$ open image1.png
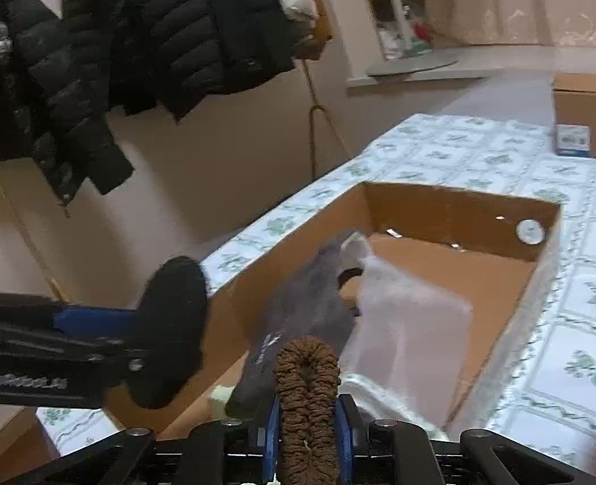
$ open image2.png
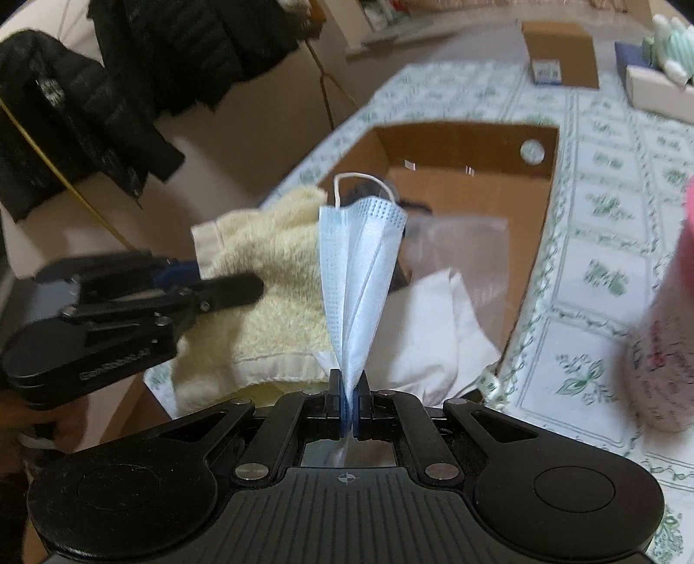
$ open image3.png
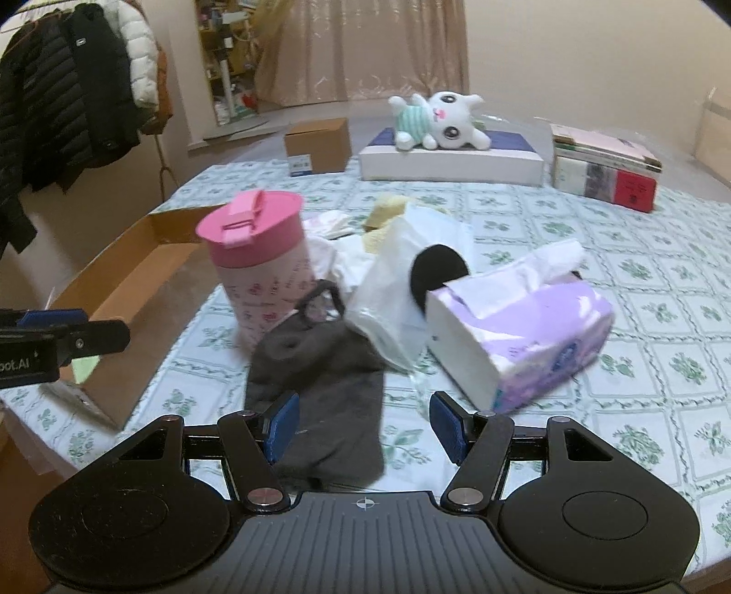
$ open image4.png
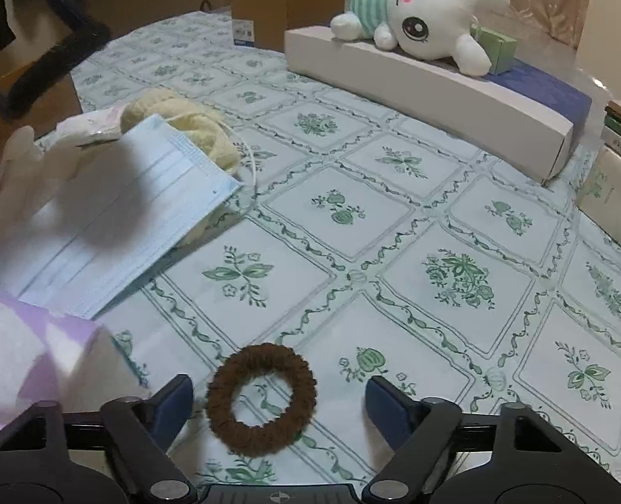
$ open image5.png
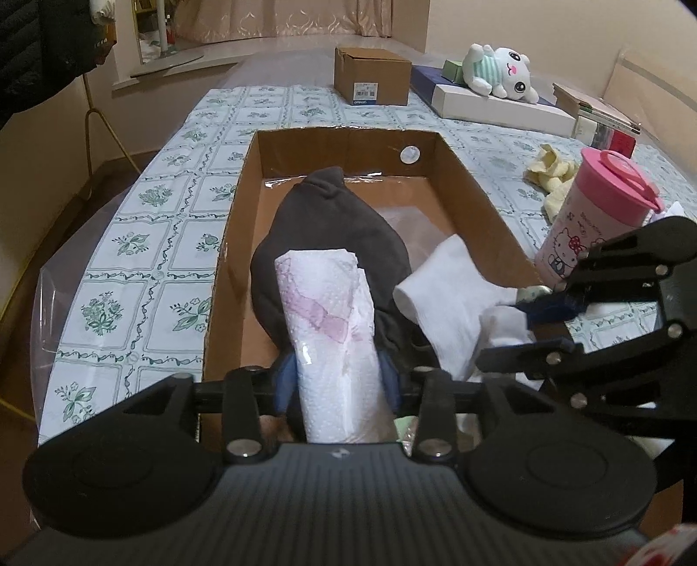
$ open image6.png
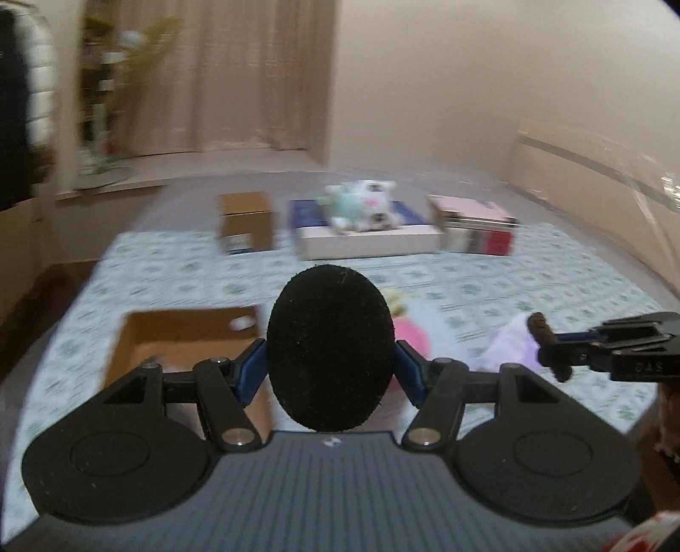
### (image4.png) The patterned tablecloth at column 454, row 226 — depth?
Roughly 9.9 inches

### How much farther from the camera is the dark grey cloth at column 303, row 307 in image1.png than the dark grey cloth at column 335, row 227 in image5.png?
3.0 inches

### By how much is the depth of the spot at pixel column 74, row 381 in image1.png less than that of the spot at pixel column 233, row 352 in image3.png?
7.8 inches

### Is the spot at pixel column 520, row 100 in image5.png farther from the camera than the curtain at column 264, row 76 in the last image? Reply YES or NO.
NO

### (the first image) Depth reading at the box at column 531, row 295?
Roughly 9.8 inches

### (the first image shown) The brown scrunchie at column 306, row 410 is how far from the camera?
Roughly 4.2 inches

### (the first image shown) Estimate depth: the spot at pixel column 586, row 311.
Roughly 11.0 inches

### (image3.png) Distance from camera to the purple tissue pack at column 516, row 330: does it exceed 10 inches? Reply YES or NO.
NO

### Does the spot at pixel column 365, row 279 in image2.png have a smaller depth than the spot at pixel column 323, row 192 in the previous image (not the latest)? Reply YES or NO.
YES

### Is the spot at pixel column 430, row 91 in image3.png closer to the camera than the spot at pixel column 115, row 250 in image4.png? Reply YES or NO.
NO

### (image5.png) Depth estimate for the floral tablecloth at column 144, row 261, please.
Roughly 10.9 inches

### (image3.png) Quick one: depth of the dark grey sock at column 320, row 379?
Roughly 10.9 inches

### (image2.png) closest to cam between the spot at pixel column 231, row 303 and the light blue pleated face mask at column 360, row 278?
The light blue pleated face mask at column 360, row 278

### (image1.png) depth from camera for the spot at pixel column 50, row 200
Roughly 45.1 inches

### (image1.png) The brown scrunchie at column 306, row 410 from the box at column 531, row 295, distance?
Roughly 8.2 inches

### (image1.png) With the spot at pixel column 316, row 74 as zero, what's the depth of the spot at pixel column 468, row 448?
Roughly -63.9 inches

